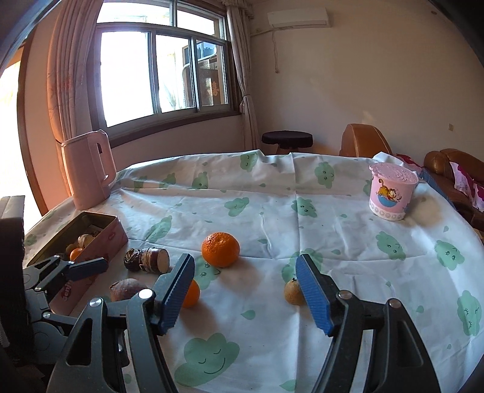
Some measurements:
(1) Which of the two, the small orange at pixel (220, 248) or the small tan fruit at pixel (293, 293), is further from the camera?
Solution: the small orange
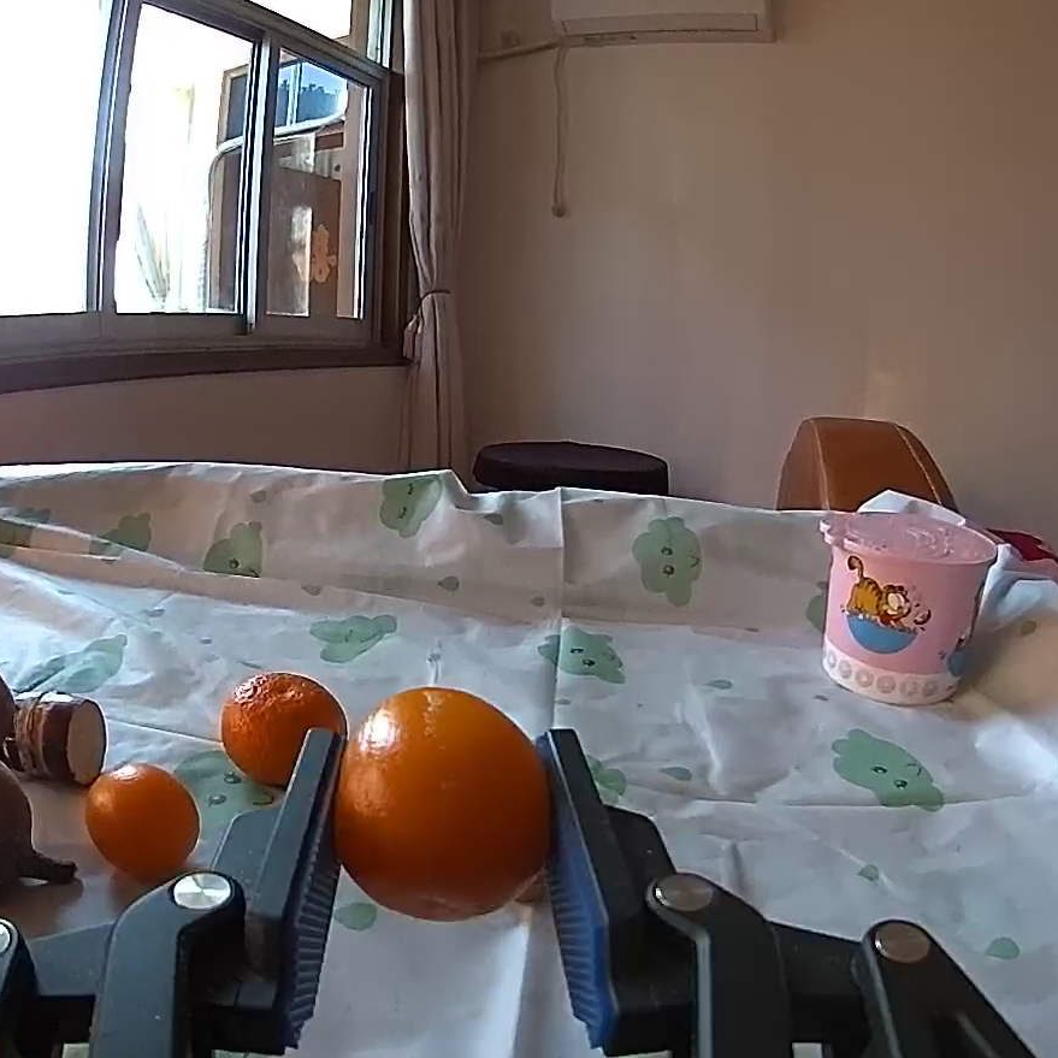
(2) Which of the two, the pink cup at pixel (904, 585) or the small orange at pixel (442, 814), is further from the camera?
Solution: the pink cup
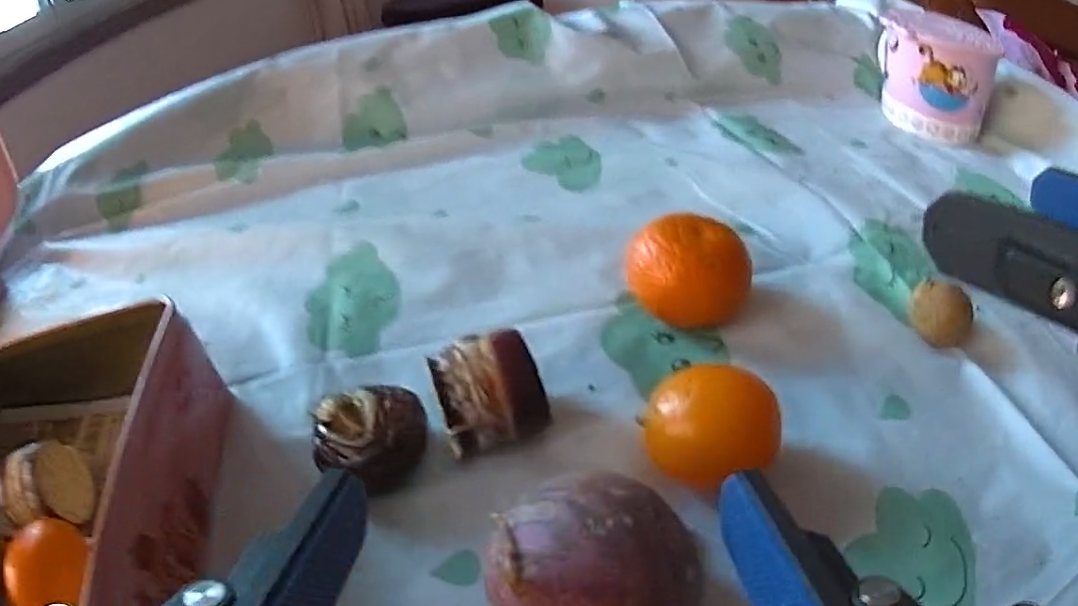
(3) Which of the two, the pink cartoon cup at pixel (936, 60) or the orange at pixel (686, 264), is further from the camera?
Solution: the pink cartoon cup
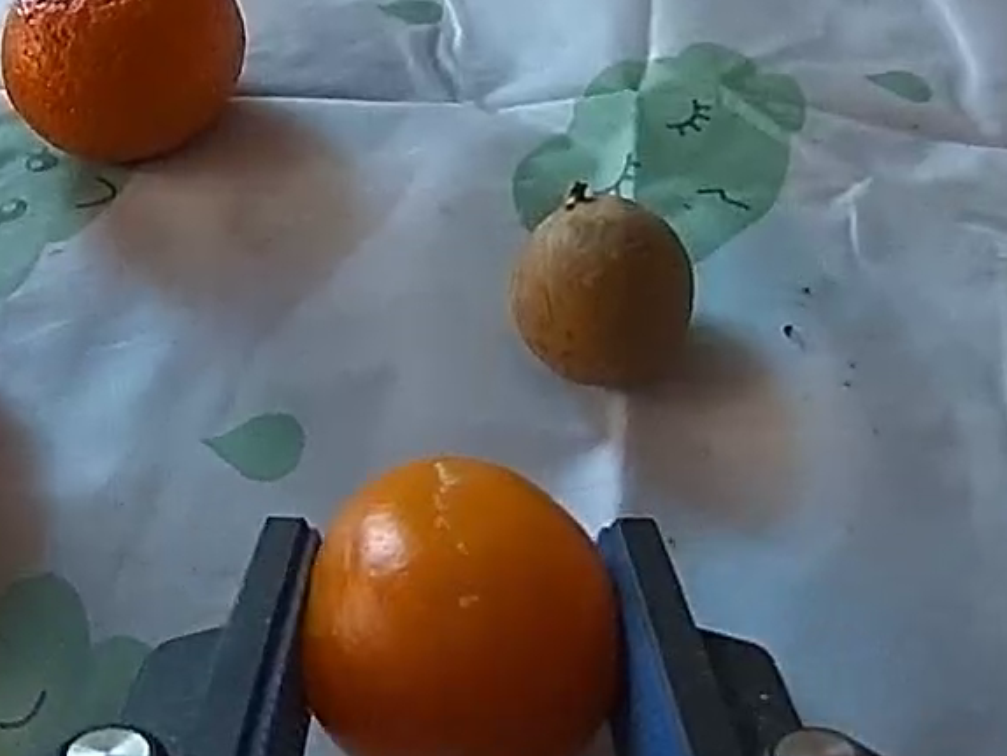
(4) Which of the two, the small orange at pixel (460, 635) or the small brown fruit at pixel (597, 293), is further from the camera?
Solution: the small brown fruit
